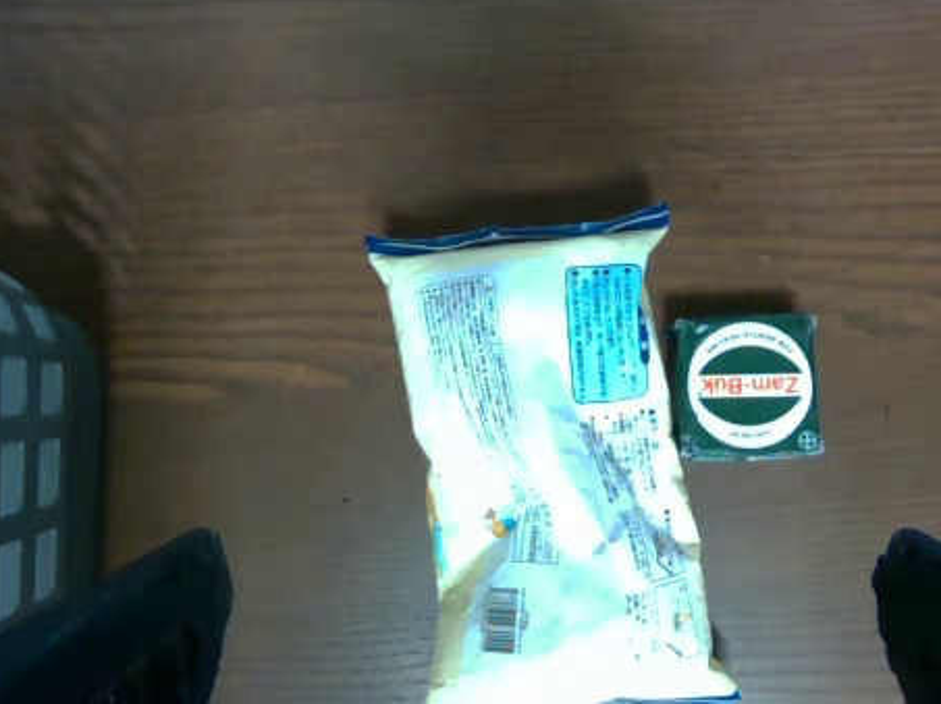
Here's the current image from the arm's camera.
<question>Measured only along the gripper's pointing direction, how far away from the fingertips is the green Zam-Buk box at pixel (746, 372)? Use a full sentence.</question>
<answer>The forward distance from the fingertips along the gripper's axis to the green Zam-Buk box at pixel (746, 372) is 18.9 cm.</answer>
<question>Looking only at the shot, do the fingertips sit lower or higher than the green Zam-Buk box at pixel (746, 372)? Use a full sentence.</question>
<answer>The fingertips are lower in the shot.</answer>
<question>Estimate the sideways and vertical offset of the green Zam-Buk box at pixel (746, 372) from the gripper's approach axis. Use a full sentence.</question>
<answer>It's 8.8 cm to the right and 7.6 cm down in the gripper's frame.</answer>
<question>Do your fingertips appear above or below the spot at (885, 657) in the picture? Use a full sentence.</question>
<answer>In the picture, the fingertips are above the spot at (885, 657).</answer>
